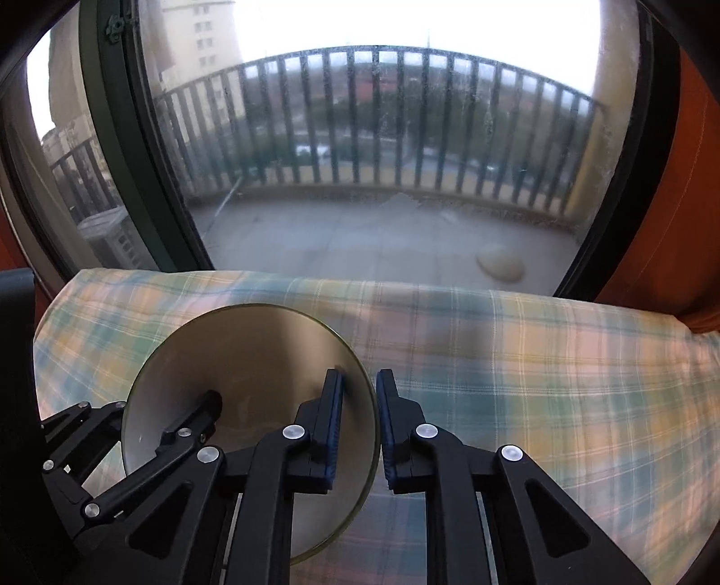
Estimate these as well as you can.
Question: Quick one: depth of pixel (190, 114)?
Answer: Approximately 27.6 cm

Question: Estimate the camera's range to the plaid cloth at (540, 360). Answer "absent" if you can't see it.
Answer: Approximately 17.6 cm

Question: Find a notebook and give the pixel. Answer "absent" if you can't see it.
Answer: absent

